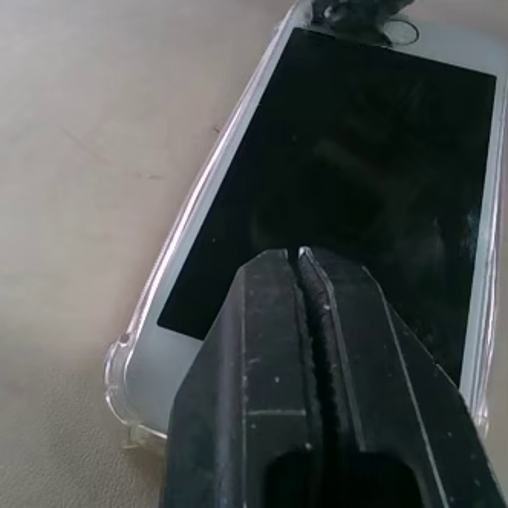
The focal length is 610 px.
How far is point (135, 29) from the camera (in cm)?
17.1
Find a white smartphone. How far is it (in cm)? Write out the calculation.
Pixel: (401, 188)
Edge pixels: (178, 220), (496, 238)
Size in pixels = √((496 - 178)² + (238 - 220)²) = 319 px
Actual size ≈ 6.6 cm
Distance from the camera = focal length · actual size / size in pixels = 610 · 6.6 / 319 = 12.6 cm
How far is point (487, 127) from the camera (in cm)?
14.4
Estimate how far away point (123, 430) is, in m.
0.10
